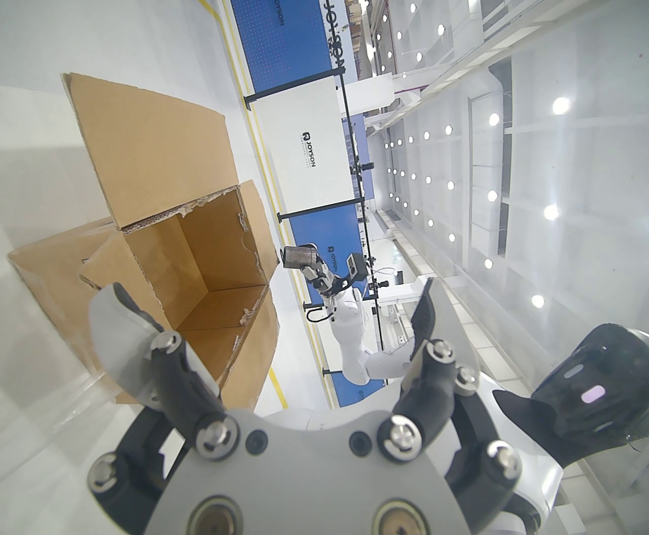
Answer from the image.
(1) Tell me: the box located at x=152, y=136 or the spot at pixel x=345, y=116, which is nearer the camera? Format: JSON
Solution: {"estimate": "box located at x=152, y=136"}
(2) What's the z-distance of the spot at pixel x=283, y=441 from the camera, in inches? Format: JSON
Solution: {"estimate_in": 2.3}
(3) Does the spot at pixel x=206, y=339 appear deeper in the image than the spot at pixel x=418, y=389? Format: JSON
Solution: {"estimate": true}
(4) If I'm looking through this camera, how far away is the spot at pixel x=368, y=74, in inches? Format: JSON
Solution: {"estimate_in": 247.8}
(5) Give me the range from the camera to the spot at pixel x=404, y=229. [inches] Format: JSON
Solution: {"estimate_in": 313.0}
